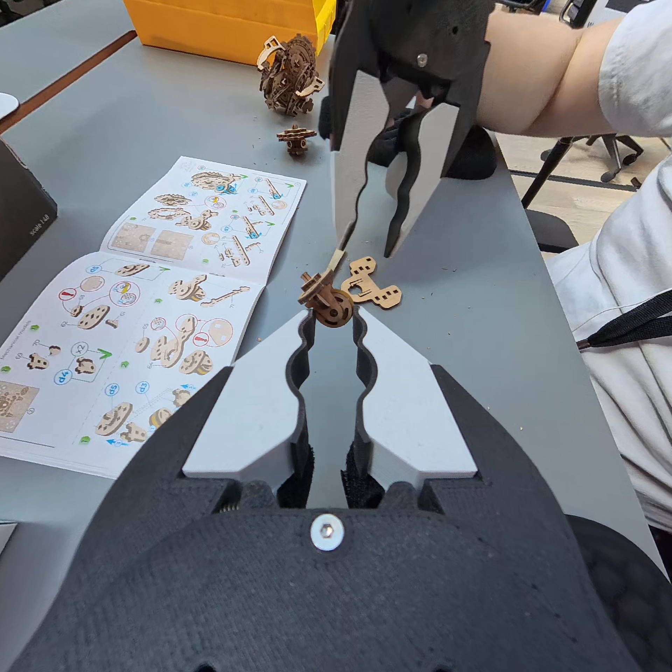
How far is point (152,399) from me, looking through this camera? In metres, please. It's roughly 0.176m from the lens.
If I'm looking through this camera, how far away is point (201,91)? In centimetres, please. I'd estimate 39.1cm.
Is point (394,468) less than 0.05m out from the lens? no
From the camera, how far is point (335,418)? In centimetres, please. Somewhere near 18.7cm.
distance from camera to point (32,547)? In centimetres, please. Roughly 13.9cm from the viewpoint.
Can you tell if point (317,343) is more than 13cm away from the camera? yes
